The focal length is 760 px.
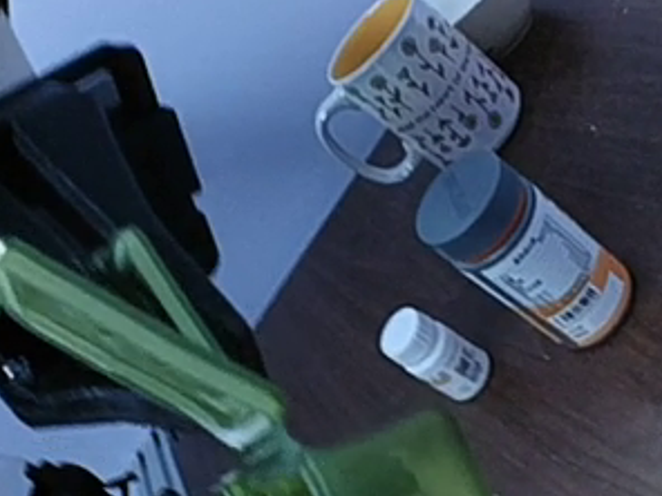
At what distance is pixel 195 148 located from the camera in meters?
0.71

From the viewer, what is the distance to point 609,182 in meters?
0.42

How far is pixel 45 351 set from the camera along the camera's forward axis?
0.16m

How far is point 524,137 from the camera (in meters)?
0.52

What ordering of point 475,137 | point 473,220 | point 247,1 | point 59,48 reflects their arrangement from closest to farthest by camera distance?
point 473,220 → point 475,137 → point 59,48 → point 247,1

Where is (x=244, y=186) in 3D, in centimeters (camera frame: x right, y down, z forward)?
(-8.4, -5.9, 73.5)

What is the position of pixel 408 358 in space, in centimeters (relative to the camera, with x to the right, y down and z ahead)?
(4.1, 6.0, 40.5)

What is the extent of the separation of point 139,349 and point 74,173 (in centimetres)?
5.0

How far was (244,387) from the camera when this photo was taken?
0.12 m

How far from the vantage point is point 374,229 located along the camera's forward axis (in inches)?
24.66

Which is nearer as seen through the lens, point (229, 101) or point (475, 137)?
point (475, 137)

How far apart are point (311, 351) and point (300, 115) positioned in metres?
0.26

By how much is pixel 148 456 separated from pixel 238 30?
433mm

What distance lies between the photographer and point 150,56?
0.68 m

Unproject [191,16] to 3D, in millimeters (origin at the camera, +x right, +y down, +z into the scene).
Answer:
(-133, -215, 681)

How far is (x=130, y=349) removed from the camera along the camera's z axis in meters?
0.11

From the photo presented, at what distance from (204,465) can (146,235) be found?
552mm

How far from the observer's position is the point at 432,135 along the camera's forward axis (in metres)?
0.52

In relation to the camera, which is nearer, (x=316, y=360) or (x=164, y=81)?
(x=316, y=360)

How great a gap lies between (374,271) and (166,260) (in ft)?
1.52

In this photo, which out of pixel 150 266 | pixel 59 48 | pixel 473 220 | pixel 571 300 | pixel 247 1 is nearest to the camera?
pixel 150 266

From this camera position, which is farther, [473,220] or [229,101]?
[229,101]

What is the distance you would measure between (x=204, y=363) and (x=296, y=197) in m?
0.65
